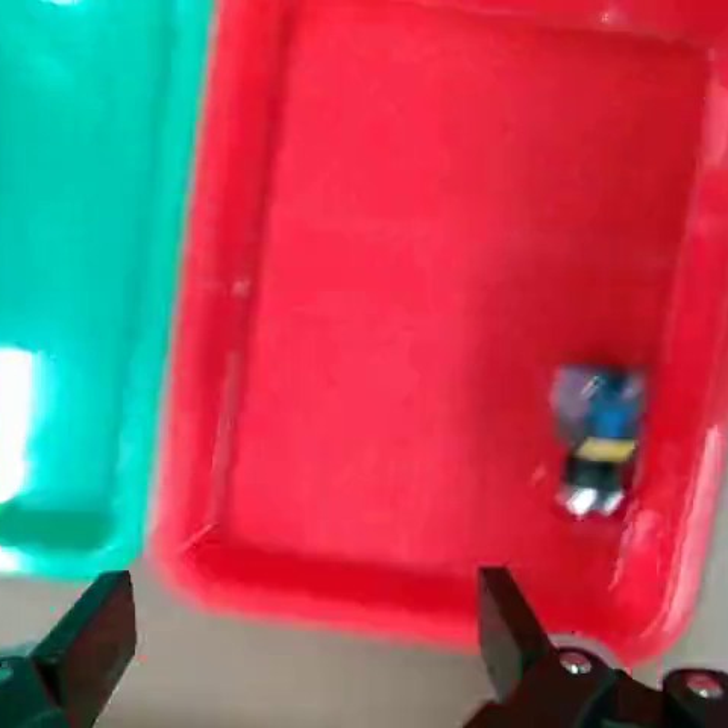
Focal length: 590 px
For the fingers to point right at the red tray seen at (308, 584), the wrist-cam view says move down.
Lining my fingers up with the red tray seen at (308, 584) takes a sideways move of 0.9 cm left.
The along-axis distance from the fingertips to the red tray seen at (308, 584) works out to 12.6 cm.
